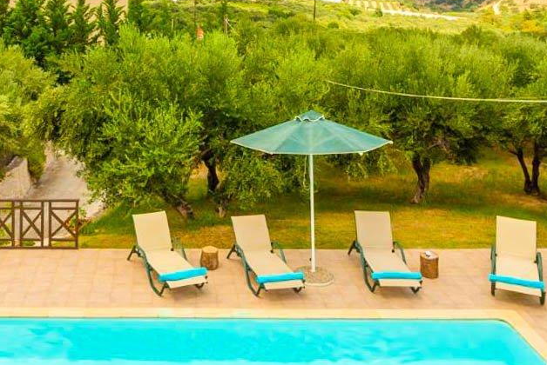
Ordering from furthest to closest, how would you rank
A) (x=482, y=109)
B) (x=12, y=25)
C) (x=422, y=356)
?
1. (x=12, y=25)
2. (x=482, y=109)
3. (x=422, y=356)

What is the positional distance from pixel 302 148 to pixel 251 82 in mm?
5978

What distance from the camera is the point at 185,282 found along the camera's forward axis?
407 inches

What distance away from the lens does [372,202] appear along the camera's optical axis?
711 inches

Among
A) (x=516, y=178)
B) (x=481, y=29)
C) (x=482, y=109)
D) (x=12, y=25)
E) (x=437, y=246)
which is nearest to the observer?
(x=437, y=246)

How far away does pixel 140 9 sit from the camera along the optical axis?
42.9 m

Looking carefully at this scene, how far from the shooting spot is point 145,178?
13243mm

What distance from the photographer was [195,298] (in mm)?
10458

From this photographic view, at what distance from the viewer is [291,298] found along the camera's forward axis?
35.0ft

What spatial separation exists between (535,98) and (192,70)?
798 cm

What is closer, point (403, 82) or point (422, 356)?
point (422, 356)

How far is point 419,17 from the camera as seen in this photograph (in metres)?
66.7

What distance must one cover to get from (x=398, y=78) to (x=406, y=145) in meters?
1.62

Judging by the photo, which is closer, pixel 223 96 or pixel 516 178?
pixel 223 96

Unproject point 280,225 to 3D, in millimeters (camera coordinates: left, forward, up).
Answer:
(-116, 15257, -903)

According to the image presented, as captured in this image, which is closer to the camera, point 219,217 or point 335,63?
point 219,217

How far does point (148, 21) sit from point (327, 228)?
31.0 meters

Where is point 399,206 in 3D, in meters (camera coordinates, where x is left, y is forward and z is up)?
(-2.97, 17.67, -0.56)

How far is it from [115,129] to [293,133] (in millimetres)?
3953

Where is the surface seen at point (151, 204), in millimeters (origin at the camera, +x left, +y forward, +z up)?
(2700, 15435, -481)

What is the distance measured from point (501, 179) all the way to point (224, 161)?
9.68m

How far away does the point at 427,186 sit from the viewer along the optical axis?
59.7 ft

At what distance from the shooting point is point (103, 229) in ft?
47.9
